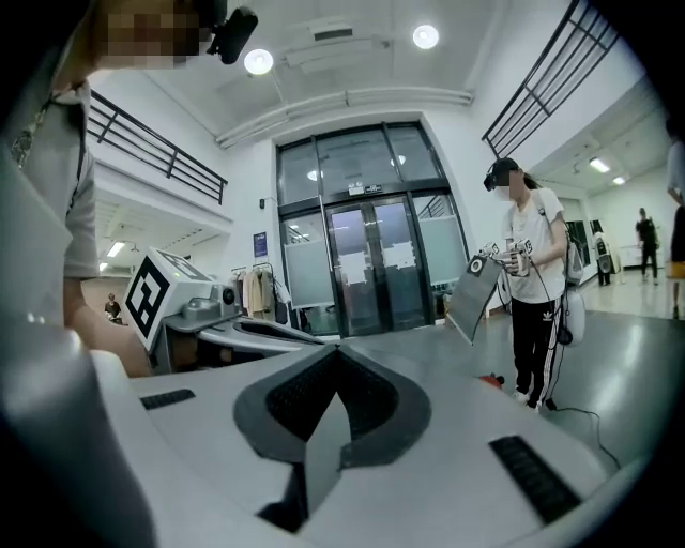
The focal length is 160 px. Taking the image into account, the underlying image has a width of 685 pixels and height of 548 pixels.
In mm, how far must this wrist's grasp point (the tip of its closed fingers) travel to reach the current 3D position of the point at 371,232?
3063

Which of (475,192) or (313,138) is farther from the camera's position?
(313,138)

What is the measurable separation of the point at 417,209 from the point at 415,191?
0.371 metres

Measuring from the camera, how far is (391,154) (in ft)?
10.061

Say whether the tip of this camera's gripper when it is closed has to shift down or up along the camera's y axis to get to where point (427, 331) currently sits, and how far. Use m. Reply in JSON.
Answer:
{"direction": "down", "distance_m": 1.048}

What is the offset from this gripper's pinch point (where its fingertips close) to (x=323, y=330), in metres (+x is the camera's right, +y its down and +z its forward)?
(-0.258, 1.168, 2.943)

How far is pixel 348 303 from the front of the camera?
117.64 inches

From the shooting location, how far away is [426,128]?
2801mm

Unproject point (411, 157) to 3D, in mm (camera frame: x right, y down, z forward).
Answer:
(1685, -2500, 3077)

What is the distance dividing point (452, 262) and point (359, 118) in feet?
12.227

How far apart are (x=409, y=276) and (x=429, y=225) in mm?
1109

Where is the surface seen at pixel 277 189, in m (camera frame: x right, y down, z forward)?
(-1.331, -1.746, 3.309)

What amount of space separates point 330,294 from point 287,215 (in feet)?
6.162

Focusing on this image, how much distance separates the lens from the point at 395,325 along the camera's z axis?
283.9 centimetres

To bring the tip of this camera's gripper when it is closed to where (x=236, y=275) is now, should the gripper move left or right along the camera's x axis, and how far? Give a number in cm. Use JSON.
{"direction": "left", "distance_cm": 190.1}

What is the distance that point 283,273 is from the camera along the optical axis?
3.082m

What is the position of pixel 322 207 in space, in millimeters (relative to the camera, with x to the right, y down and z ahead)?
(-289, -1208, 3093)

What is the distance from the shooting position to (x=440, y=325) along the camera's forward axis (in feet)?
8.443

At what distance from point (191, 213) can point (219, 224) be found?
69.0 cm

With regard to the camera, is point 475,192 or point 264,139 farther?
point 264,139

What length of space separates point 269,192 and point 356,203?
1812mm

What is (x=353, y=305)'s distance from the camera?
9.751 ft

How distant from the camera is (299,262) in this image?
3.195 metres

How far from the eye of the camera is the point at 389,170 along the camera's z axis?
3099 mm
